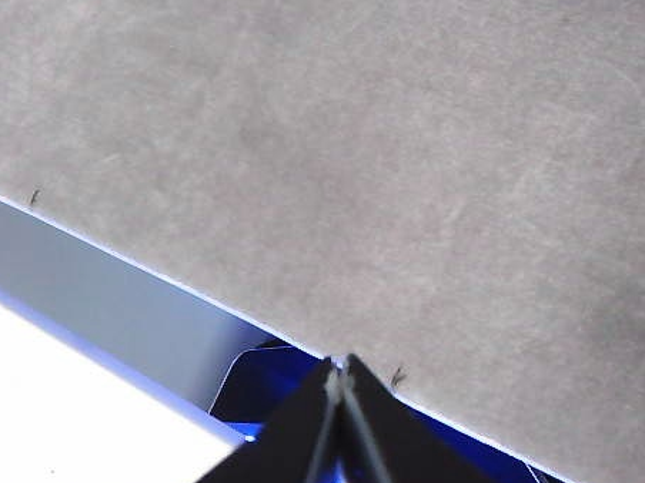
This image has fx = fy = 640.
Is the point at (460, 140) nearer than 48 centimeters to the camera or not? True or false?
true

Is the point at (513, 151) nearer than 65 centimeters to the camera or not? True or false?
true

Is the point at (103, 7) nearer than 74 centimeters to the camera or not? True or false?
true

Is the point at (552, 304) nearer than 40 centimeters to the camera or not? True or false?
true

Is the point at (176, 113) nearer than 10 centimeters to the camera or not? True or false?
false

Is the point at (642, 178) nearer than 33 centimeters to the camera or not? True or false?
true

Would you say the point at (32, 106) sits under 81 centimeters away from the camera? True or false?
true

